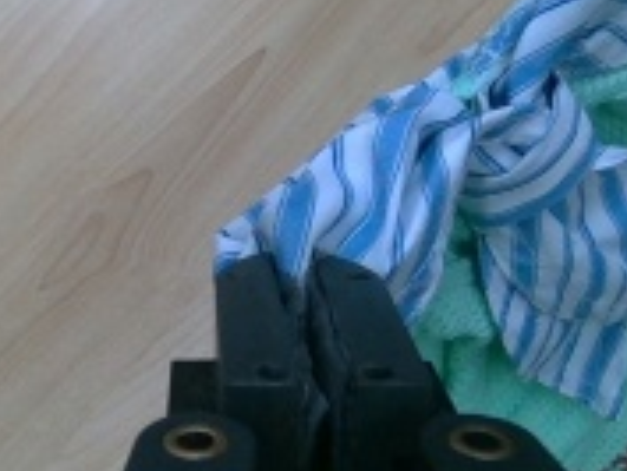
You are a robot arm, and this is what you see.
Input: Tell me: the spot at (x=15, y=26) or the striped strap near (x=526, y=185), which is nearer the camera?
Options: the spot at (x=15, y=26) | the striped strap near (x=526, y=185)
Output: the striped strap near (x=526, y=185)
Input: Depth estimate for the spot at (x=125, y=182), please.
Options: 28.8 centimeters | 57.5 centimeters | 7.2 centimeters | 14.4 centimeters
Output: 28.8 centimeters
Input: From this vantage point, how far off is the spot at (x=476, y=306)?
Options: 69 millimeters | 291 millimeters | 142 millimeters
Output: 142 millimeters
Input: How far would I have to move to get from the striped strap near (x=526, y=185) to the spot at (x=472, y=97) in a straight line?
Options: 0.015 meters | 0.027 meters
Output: 0.015 meters
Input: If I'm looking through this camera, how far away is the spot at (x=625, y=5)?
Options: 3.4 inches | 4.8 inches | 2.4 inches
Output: 4.8 inches
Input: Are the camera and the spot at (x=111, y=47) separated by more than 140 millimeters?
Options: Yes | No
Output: Yes
